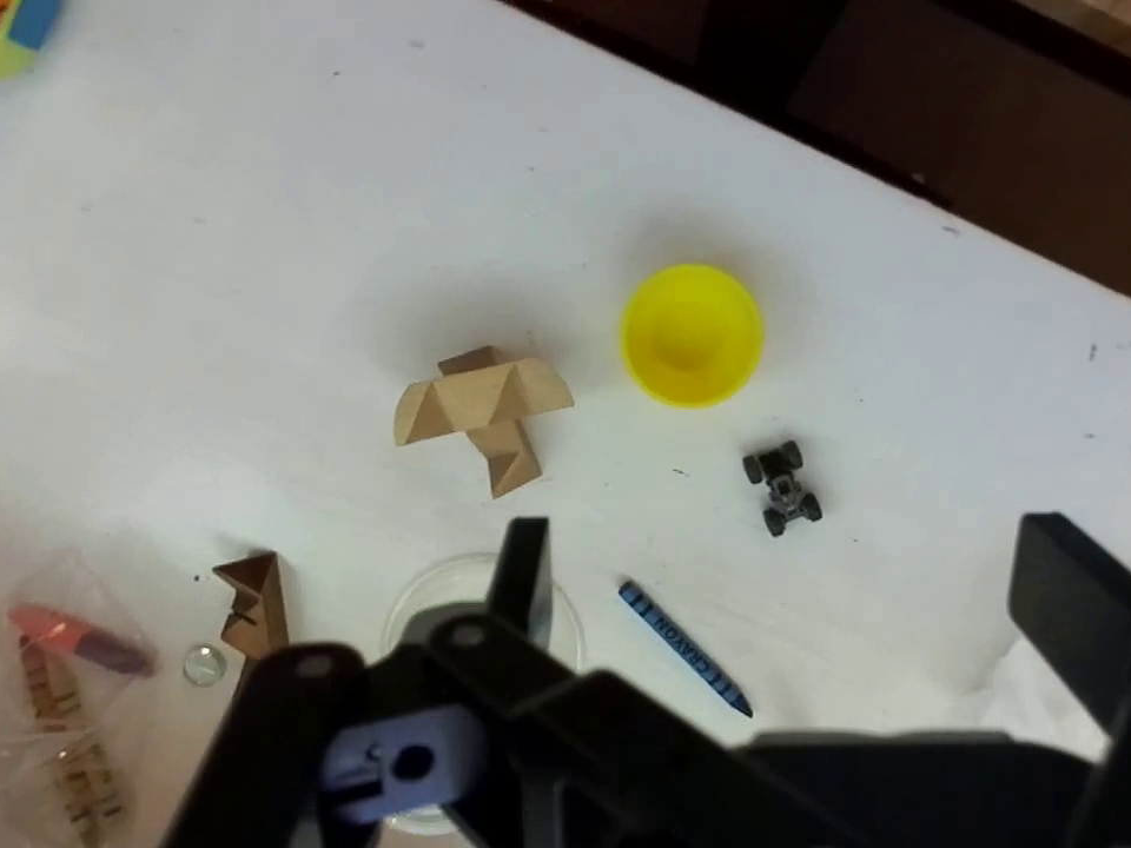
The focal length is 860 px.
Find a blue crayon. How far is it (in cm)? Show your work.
Location: (632, 593)
Opposite edges: (624, 585), (752, 713)
Apparent span = √((752 - 624)² + (713 - 585)²) = 181 px
True span ≈ 8.3 cm
Depth = focal length · true span / apparent span = 860 · 8.3 / 181 = 39.4 cm
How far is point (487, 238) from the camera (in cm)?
38.4
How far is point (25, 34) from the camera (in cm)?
36.3
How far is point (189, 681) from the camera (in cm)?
40.4
